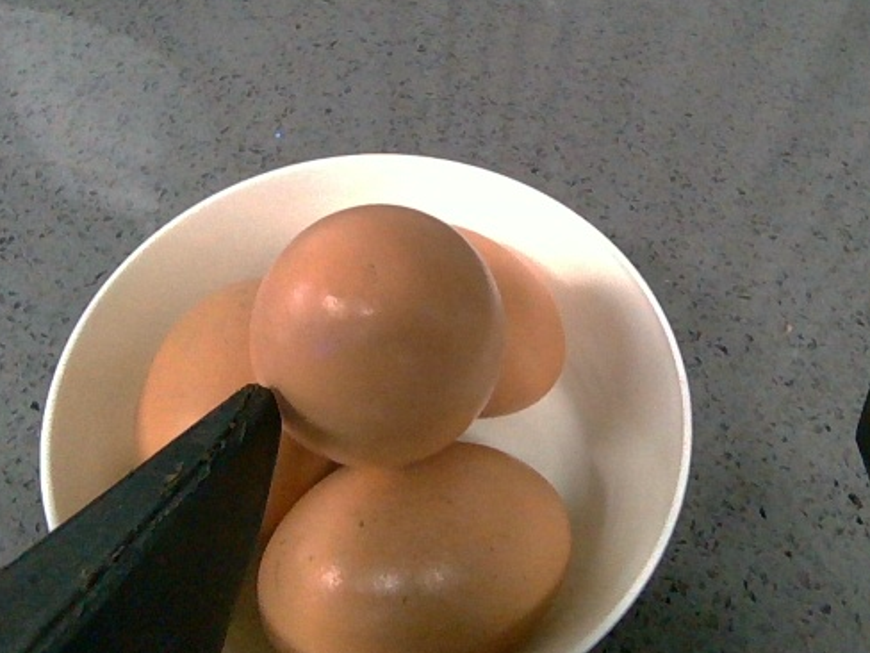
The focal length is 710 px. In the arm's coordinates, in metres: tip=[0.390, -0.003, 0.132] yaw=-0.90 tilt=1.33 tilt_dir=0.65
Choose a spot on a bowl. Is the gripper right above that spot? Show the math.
Bowl: at (607, 434)
Going straight down, the gripper lands at: (527, 510)
Gap right in the image ~ 0.020 m
Gap up in the image ~ 0.025 m
Image right, in the arm's axes = (cos(yaw), sin(yaw)) = (cos(-0.90), sin(-0.90)) = (0.622, -0.783)
Image up, in the arm's axes = (-sin(yaw), cos(yaw)) = (0.783, 0.622)
Move = gap right * image right + gap up * image up = 0.020 * (0.622, -0.783) + 0.025 * (0.783, 0.622) = (0.032, 0.000) m
Goal = tip + move = (0.390, -0.003) + (0.032, 0.000) = (0.422, -0.003) m
Distance to move = sqrt(0.032**2 + 0.000**2) = 0.032 m
Lined up (within 0.02 m)? 0.032 >= 0.02, so no
